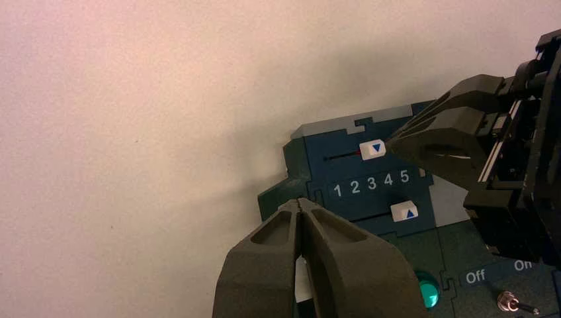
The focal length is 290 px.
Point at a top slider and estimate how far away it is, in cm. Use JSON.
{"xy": [372, 150], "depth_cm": 23.0}
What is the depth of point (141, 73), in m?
0.314
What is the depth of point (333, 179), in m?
0.240
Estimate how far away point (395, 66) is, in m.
0.341
